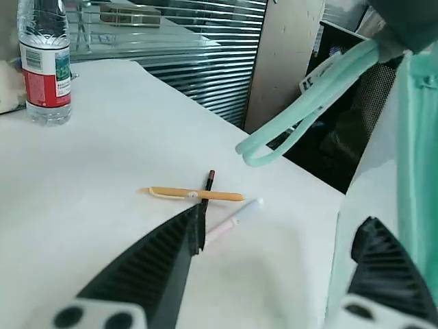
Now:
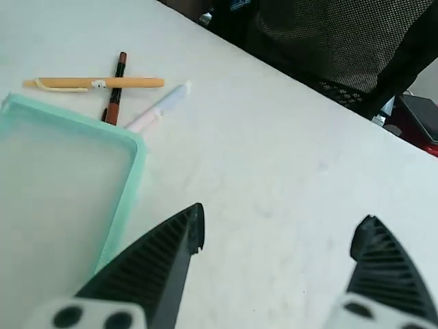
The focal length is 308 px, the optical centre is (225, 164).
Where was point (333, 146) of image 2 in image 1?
hidden
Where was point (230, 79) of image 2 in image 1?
[297, 198]
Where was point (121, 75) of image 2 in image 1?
[209, 189]
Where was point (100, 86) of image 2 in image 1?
[193, 196]
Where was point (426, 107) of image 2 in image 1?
out of view
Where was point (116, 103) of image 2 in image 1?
[204, 211]
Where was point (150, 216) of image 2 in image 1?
[221, 313]
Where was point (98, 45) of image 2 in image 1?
[195, 164]
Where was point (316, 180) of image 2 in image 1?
hidden
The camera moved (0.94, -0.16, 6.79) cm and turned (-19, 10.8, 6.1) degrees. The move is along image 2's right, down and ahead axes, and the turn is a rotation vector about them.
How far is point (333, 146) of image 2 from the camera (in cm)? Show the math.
In image 1: hidden, so can't triangulate
Estimated depth ≈ 39.2 cm
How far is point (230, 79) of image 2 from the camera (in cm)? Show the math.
In image 1: (297, 198)
Lens distortion: small
Corrected for the turn = (297, 198) rotated by (19, -10.8, -6.1) degrees = (236, 90)
Parallax in y = 90 - 79 = 11 px
Pixels from centre = 90 - 164 = -74 px
Depth = (focal length × move down - pixels from centre × move ahead) / parallax = (308 × (-0.16) - (-74) × 6.79) / 11 = (-49.28 - (-502.46)) / 11 = 453.18 / 11 = 41.2 cm
